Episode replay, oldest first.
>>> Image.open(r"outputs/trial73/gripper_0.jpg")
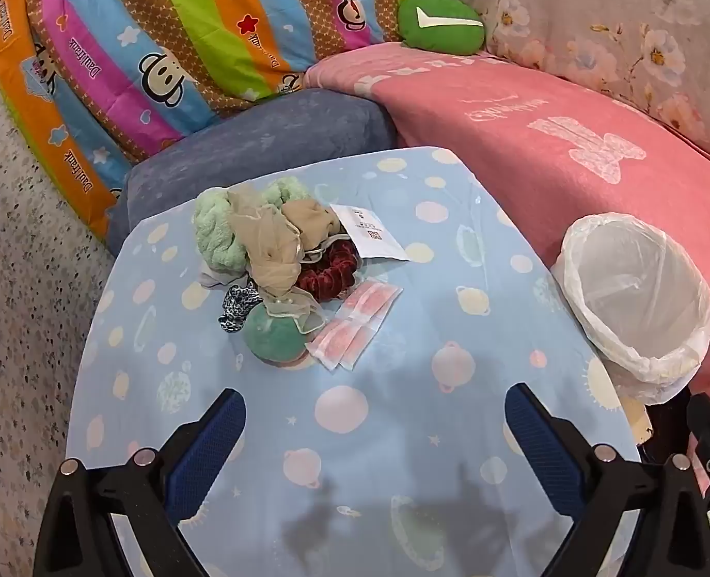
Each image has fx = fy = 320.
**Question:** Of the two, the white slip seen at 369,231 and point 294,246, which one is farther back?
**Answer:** the white slip seen at 369,231

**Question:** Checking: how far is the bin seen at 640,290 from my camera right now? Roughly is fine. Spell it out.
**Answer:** fourteen inches

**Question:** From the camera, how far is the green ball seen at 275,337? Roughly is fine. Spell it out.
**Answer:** twelve inches

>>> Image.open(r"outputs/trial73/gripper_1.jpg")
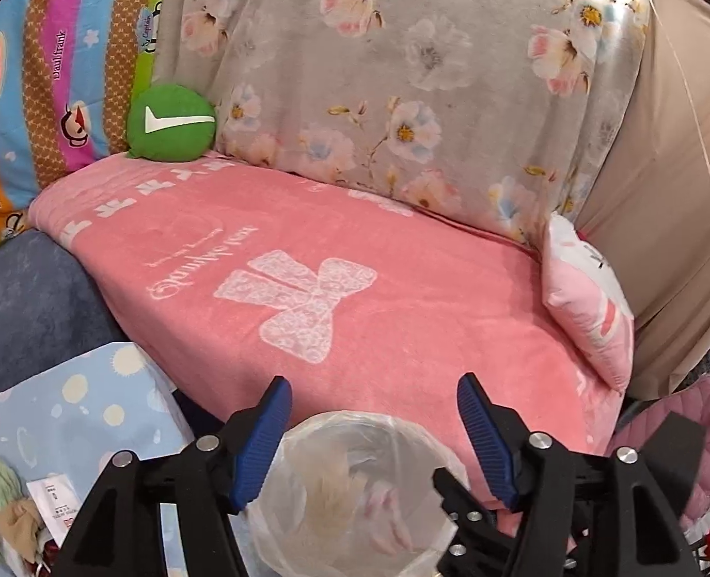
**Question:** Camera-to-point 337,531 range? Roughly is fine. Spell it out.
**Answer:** fifteen inches

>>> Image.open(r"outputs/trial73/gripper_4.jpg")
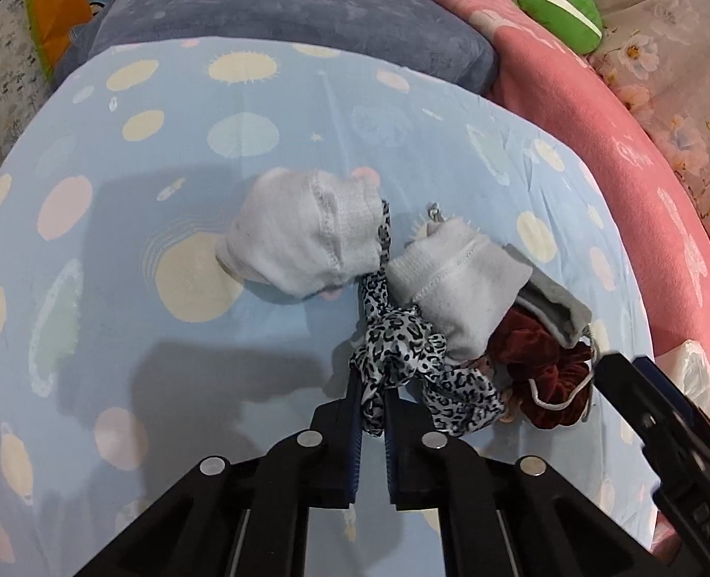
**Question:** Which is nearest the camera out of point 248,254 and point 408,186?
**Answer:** point 248,254

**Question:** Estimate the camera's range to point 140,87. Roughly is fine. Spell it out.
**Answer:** seven inches

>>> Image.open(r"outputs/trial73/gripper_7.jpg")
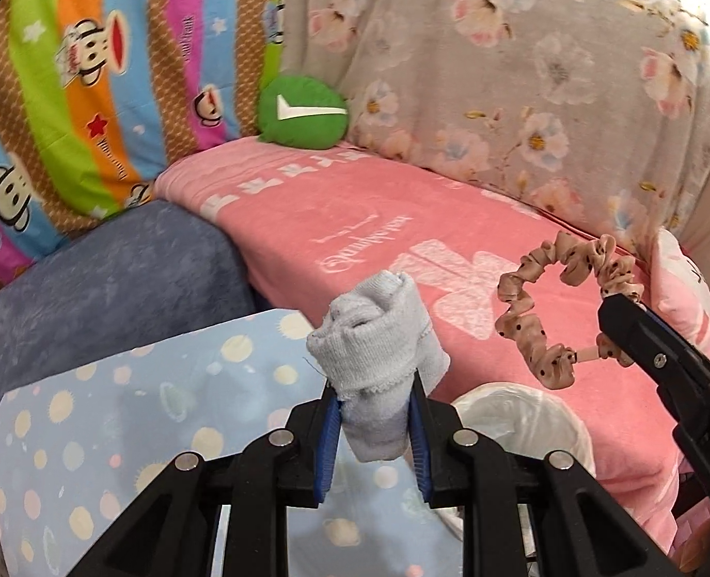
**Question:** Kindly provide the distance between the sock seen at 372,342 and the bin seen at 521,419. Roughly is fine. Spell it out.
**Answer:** eighteen inches

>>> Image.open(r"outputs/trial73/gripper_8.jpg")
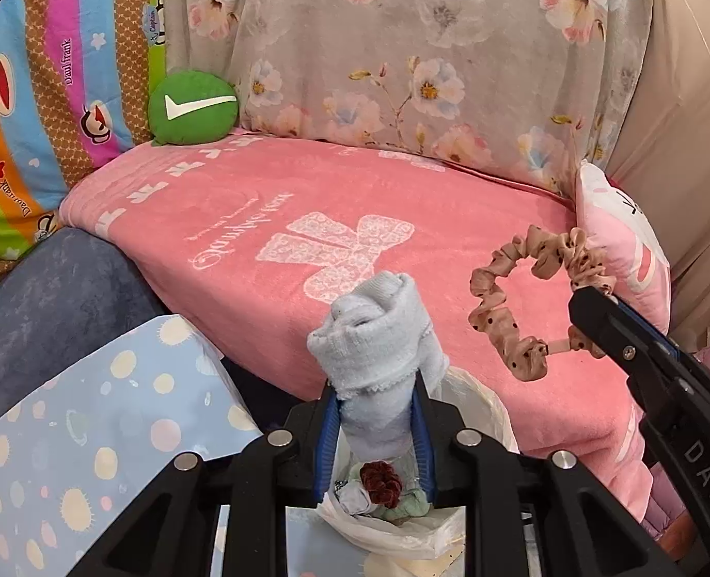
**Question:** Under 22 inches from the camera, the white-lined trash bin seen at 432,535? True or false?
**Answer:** true

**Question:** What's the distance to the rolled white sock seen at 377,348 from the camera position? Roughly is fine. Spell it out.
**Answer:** four inches

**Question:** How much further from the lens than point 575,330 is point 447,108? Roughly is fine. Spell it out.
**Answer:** twenty-five inches

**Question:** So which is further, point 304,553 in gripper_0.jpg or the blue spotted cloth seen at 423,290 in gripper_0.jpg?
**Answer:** the blue spotted cloth seen at 423,290 in gripper_0.jpg

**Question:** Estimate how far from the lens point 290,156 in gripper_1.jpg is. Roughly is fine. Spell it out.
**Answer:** thirty-nine inches

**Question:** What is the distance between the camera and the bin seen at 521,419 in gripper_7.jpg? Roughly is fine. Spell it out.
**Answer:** seventeen inches

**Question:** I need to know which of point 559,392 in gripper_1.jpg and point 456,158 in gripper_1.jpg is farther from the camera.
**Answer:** point 456,158 in gripper_1.jpg

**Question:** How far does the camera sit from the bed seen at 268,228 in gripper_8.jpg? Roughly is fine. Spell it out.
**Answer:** twenty-three inches

